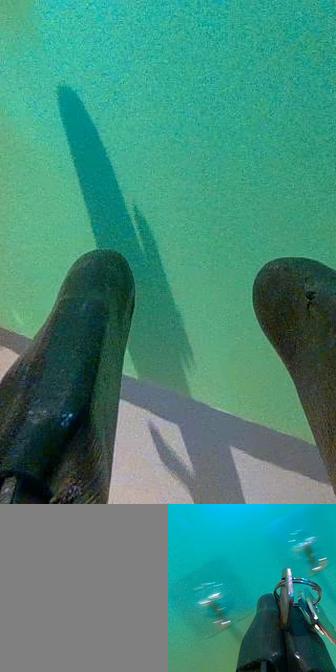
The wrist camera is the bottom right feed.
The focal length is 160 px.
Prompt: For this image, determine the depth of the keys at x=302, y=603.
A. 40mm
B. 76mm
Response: B

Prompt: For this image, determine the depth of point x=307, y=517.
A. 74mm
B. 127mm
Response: B

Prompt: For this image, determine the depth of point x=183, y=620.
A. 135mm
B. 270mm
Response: A

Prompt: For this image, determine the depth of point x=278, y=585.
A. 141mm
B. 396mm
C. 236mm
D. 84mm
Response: D

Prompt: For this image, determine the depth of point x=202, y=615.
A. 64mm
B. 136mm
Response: B

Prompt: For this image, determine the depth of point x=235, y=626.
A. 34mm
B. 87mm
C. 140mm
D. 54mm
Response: C

